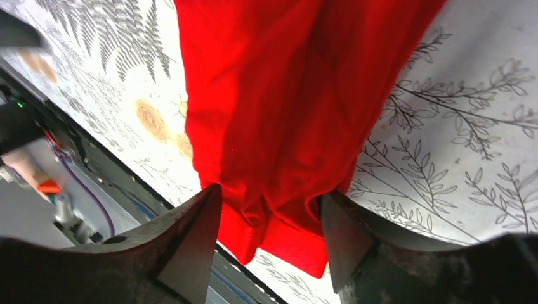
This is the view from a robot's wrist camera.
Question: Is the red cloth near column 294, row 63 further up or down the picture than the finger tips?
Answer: In the picture, the red cloth near column 294, row 63 appears further up.

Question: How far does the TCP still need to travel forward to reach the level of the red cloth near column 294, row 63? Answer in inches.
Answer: Around 0.4 inches to go.

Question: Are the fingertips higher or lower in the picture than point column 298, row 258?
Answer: In the picture, the fingertips appear higher than point column 298, row 258.

